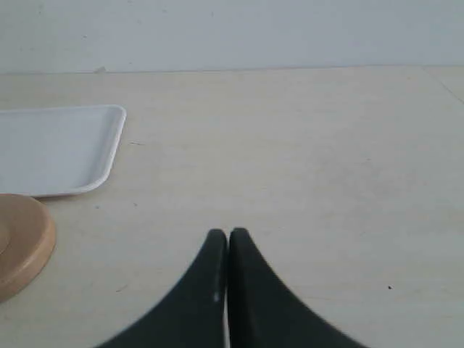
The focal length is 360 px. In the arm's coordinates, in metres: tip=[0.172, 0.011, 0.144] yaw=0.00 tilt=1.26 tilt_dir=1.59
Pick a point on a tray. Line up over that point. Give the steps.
Tray: at (61, 149)
Spot straight below the gripper: below the picture
Gap right in the picture ≈ -0.229 m
Gap up in the picture ≈ 0.305 m
Picture right, in the arm's axes = (cos(yaw), sin(yaw)) = (cos(0.00), sin(0.00)) = (1.000, 0.000)
Picture up, in the arm's axes = (-sin(yaw), cos(yaw)) = (0.000, 1.000)
Move = gap right × picture right + gap up × picture up = -0.229 × (1.000, 0.000) + 0.305 × (0.000, 1.000) = (-0.229, 0.305) m
Goal = tip + move = (0.172, 0.011) + (-0.229, 0.305) = (-0.057, 0.316) m
Length of the move = √((-0.229)² + 0.305²) = 0.381 m
Lined up before moving (within 0.02 m)? 0.381 ≥ 0.02, so no
